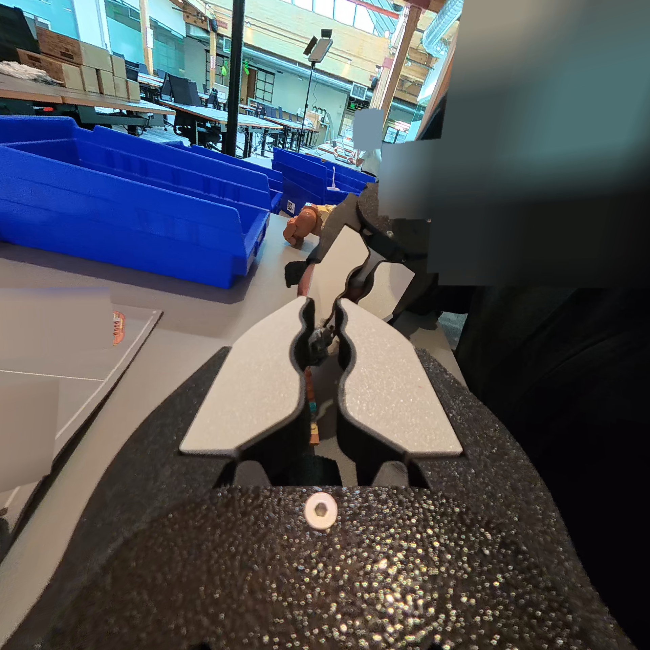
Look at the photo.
The spot at pixel (441, 426) sits 2.7 in from the camera.
The distance separating the spot at pixel (203, 124) and the spot at pixel (622, 493) is roughly 184.1 in.
The spot at pixel (160, 320) sits 10.4 in from the camera.
Between the spot at pixel (122, 263) and the spot at pixel (268, 282), the distance is 6.6 in.
Between the spot at pixel (203, 124) and the spot at pixel (24, 155), the one closer to the camera is the spot at pixel (24, 155).
